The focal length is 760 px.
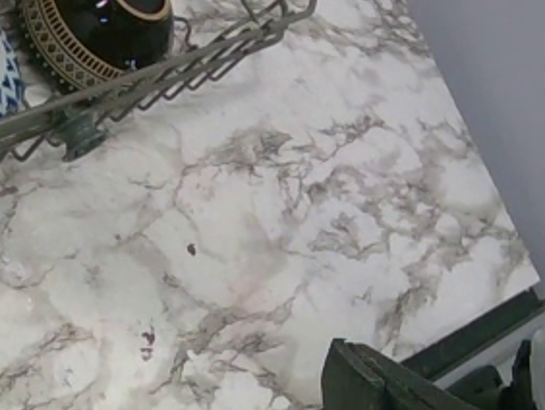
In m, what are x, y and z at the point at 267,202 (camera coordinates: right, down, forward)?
(-0.005, -0.002, 0.606)

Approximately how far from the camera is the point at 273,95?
666 mm

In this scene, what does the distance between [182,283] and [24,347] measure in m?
0.131

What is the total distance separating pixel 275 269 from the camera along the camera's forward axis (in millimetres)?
582

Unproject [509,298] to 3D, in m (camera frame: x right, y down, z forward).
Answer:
(0.234, 0.096, 0.803)

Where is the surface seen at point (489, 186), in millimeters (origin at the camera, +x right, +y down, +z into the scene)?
(229, -18, 867)

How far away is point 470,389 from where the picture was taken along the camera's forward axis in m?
0.681

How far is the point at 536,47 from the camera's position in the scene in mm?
859

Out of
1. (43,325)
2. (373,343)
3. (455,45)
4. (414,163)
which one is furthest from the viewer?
(455,45)

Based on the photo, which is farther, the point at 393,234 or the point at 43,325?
the point at 393,234

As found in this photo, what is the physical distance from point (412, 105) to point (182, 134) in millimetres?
329

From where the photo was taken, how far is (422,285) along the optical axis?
706 mm

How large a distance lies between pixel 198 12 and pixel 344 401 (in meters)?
0.536

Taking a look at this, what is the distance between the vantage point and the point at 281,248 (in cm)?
59.6

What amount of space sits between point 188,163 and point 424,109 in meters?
0.355

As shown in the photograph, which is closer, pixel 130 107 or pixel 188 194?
pixel 130 107

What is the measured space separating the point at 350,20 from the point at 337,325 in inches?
13.60

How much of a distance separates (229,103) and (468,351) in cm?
31.7

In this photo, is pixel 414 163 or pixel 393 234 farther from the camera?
pixel 414 163

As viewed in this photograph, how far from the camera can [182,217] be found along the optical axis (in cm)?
53.7

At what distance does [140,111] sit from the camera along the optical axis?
0.549 m

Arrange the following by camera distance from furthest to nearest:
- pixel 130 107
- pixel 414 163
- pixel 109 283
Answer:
pixel 414 163 > pixel 130 107 > pixel 109 283

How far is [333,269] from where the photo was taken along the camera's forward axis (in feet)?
2.061
